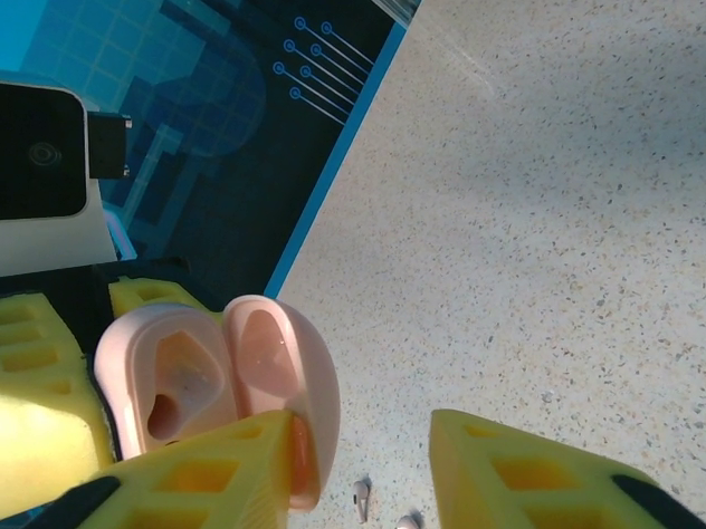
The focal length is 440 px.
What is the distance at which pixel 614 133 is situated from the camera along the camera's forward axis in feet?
1.047

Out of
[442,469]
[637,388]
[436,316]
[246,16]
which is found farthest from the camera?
[246,16]

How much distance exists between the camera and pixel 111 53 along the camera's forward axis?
1.873 ft

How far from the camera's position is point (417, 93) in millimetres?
566

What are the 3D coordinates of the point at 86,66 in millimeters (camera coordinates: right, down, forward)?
(-345, -257, 563)

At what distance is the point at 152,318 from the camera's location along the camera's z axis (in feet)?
0.285

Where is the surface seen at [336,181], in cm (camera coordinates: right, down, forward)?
(-2.4, -12.5, 65.9)

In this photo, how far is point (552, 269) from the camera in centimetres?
31.9

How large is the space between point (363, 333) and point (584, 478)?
41.4cm

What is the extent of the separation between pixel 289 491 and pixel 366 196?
1.645 ft

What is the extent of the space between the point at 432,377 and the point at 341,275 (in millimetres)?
215

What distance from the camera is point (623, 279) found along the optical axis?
0.276 metres

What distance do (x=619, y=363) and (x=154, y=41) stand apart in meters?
0.649

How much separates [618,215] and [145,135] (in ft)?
1.934

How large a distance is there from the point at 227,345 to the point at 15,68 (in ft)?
2.081

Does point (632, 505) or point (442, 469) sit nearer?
point (632, 505)

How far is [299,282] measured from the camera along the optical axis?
63.7 cm

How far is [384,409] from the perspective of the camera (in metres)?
0.404

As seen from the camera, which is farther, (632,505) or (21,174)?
(21,174)

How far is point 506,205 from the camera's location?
0.377 m

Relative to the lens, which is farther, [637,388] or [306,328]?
[637,388]

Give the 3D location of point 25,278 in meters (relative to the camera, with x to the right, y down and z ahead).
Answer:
(-0.104, 0.004, 0.137)

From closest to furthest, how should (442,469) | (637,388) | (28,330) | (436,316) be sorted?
1. (442,469)
2. (28,330)
3. (637,388)
4. (436,316)
